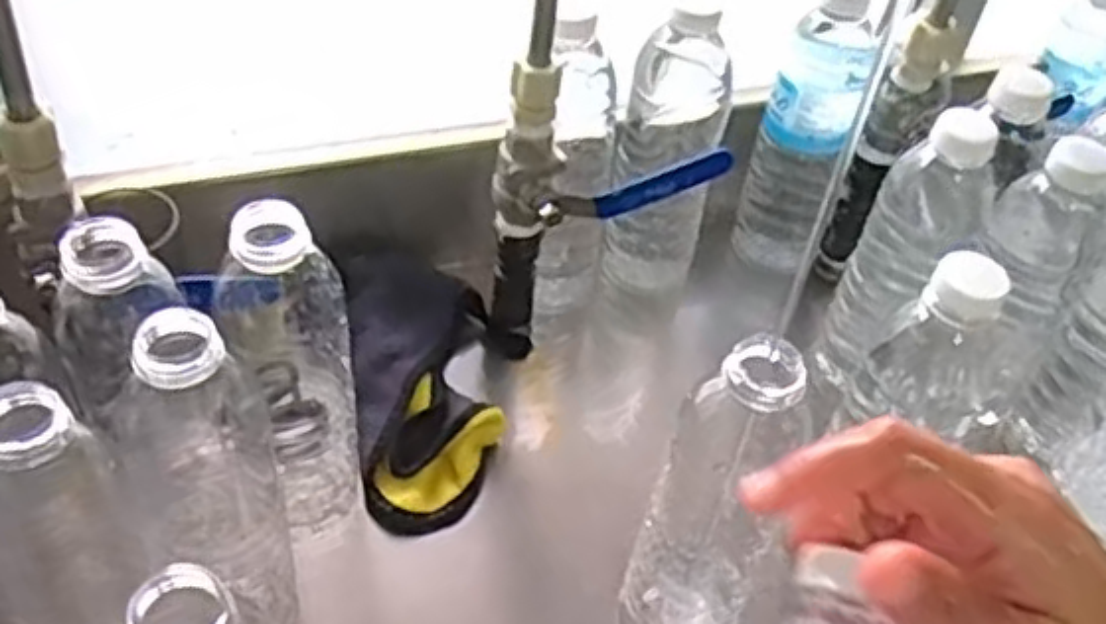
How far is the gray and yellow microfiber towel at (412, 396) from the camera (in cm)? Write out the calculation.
Endpoints: (403, 255), (434, 532)
True span: about 16.6 cm
Span in the image = sqrt((434 - 403)^2 + (532 - 255)^2) = 279 px
Focal length: about 1110 px
Depth = focal length * true span / span in the image = 1110 * 16.6 / 279 = 66.0 cm
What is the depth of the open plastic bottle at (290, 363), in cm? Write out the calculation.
Endpoints: (240, 205), (354, 509)
True span: about 16.1 cm
Span in the image = sqrt((354 - 240)^2 + (509 - 205)^2) = 325 px
Depth = focal length * true span / span in the image = 1110 * 16.1 / 325 = 55.0 cm
